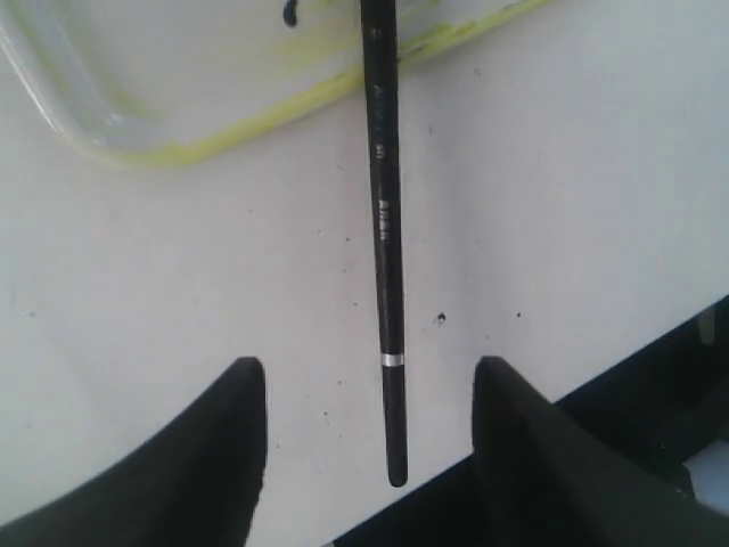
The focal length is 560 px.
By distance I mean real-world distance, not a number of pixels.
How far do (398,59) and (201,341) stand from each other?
0.129 metres

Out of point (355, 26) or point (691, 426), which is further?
point (691, 426)

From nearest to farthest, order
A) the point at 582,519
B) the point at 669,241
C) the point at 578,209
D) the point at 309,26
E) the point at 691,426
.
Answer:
the point at 582,519, the point at 309,26, the point at 578,209, the point at 669,241, the point at 691,426

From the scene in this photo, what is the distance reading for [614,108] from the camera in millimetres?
252

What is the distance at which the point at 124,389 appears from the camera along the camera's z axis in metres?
0.208

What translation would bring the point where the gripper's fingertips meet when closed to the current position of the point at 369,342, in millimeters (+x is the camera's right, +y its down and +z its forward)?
(1, 8, 117)

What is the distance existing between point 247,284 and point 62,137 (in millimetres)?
79

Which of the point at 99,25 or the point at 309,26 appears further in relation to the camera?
the point at 309,26

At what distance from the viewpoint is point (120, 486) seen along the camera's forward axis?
0.071 m

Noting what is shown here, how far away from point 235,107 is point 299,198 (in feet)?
0.132

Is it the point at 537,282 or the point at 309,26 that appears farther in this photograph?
the point at 537,282

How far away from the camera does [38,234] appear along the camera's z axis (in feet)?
0.616

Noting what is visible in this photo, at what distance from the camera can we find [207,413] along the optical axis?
91 mm

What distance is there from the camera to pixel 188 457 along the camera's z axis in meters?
0.079

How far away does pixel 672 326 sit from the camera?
11.48 inches

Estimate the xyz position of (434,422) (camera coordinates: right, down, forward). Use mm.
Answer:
(32, 79, 256)

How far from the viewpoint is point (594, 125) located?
0.250 metres

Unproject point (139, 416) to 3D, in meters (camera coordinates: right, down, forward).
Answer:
(-0.084, 0.063, 0.212)

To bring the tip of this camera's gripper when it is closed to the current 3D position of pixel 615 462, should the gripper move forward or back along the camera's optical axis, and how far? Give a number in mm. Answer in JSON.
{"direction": "back", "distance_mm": 42}

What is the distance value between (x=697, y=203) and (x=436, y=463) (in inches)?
7.07

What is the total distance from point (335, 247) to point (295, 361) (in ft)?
0.162

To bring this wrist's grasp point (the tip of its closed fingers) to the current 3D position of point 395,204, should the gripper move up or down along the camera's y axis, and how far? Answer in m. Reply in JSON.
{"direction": "up", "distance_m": 0.048}

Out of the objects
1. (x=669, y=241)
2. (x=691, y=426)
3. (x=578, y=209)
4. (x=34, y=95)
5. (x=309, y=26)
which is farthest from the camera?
(x=691, y=426)

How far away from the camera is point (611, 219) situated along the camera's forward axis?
10.41 inches

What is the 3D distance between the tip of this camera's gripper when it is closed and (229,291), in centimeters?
10.8

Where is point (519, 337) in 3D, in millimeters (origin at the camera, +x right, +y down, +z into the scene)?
(73, 42, 262)

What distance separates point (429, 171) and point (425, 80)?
0.117 ft
